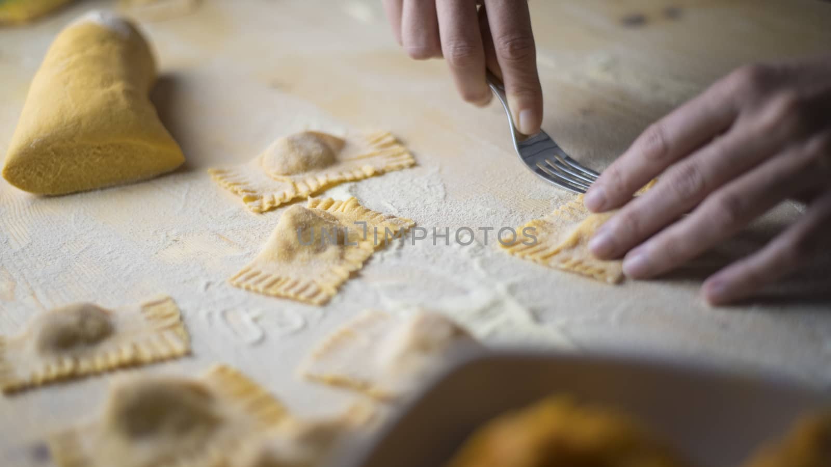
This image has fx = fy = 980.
**Question:** How much distance separates the camera from the metal fork located at [545, 153]? Give it in centimetres.
**Answer:** 38.9cm

**Question:** How much distance separates the camera from the yellow pasta dough located at [310, 166]? Give it in centimetres.
**Answer:** 39.3cm

**Question:** How much distance separates the camera from pixel [213, 348]? Give it in centimetres.
**Answer:** 31.3cm

